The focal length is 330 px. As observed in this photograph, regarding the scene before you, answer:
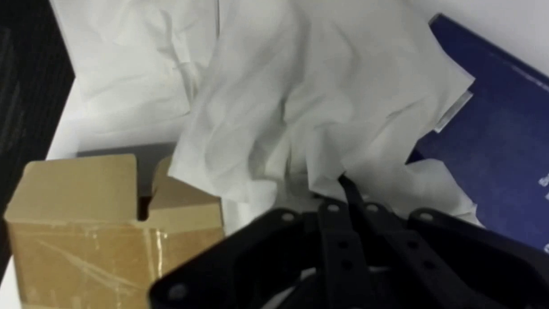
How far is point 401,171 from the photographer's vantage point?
0.496 ft

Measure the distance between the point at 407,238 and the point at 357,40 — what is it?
0.09 m

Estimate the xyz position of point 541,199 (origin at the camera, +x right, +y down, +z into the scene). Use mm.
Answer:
(134, 22, 166)

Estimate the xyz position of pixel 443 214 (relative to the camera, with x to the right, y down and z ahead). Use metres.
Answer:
(0.063, 0.022, 0.122)

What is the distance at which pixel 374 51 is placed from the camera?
15.0 centimetres

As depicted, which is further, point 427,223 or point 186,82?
point 186,82

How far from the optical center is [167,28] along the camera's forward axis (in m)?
0.23

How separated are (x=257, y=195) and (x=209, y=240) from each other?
4.5 centimetres

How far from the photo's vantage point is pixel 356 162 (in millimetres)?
150

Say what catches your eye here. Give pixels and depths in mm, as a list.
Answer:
- wipe (323, 96): 149 mm

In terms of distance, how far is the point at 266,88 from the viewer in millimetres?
148

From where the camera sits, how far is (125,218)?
0.17 m

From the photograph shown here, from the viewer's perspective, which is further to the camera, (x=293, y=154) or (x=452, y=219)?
(x=293, y=154)

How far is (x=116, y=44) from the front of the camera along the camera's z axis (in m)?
0.24

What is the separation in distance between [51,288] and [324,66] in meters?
0.20

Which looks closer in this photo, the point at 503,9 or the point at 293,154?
the point at 293,154

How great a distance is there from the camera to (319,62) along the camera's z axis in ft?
0.50

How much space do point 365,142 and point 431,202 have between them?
1.64 inches
